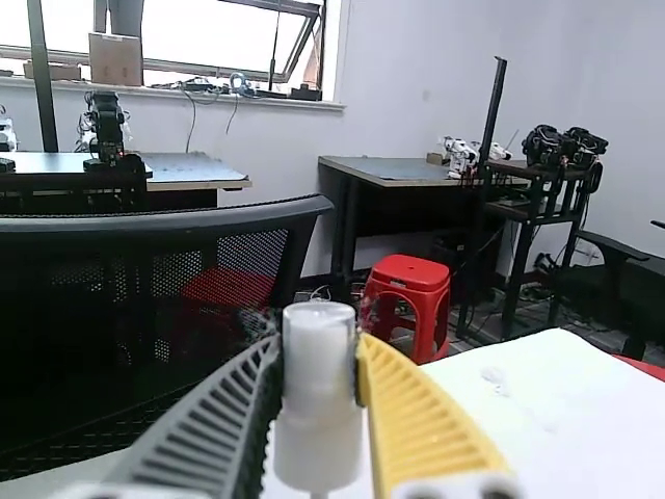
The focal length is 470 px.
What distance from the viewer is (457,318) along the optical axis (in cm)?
231.1

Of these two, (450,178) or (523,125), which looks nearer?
(450,178)

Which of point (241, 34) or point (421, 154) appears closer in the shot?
point (241, 34)

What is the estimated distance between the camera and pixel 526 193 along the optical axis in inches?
83.30

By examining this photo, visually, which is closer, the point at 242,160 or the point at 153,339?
the point at 153,339

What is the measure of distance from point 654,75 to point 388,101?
1276mm

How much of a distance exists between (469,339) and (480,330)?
0.133 meters

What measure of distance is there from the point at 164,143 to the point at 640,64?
2.280m

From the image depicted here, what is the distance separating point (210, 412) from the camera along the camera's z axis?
94mm

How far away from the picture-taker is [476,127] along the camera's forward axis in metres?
2.635

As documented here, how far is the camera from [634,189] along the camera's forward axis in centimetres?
237.5

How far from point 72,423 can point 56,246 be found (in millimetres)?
235

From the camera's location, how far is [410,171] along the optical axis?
223.4 centimetres

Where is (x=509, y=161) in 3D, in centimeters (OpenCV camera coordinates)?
(80.8, -41.1, 216.2)

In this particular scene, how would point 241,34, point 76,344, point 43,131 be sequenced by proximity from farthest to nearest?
point 241,34
point 43,131
point 76,344

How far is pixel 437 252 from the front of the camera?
8.617 feet

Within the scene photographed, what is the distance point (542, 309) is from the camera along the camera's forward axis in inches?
97.68

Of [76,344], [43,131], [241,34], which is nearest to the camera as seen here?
[76,344]

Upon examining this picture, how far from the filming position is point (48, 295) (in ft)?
1.420

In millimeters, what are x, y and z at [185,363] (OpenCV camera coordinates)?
(-172, 130, 545)

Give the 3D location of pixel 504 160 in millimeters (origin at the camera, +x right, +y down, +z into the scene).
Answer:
(801, -424, 2208)

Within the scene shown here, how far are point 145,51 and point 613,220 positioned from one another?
2379 millimetres

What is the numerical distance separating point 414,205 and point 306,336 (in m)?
2.385
